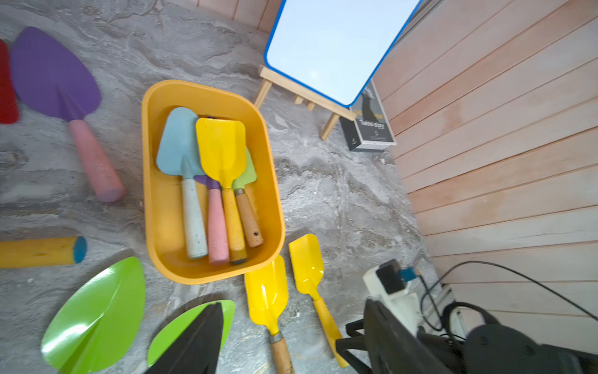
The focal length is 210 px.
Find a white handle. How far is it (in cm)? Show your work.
Position in the image: (194, 221)
Opposite edges: (189, 178), (198, 257)
Size in the image = √((198 - 189)² + (257 - 178)²) = 80 px
Actual size ≈ 10.2 cm
Distance = focal length · actual size / size in the image = 210 · 10.2 / 80 = 26.8 cm
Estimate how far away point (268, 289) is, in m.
0.313
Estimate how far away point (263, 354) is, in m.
0.294
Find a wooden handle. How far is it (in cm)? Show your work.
Position in the image: (246, 211)
Opposite edges: (238, 189), (256, 246)
Size in the image = √((256 - 238)² + (246 - 189)²) = 60 px
Actual size ≈ 8.8 cm
Distance = focal length · actual size / size in the image = 210 · 8.8 / 60 = 30.8 cm
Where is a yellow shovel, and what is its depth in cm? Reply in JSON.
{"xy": [304, 248], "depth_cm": 36.3}
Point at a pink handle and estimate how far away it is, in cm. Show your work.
Position in the image: (109, 189)
Opposite edges: (70, 120), (115, 200)
Size in the image = √((115 - 70)² + (200 - 120)²) = 92 px
Actual size ≈ 10.5 cm
Distance = focal length · actual size / size in the image = 210 · 10.5 / 92 = 24.0 cm
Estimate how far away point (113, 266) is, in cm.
22.4
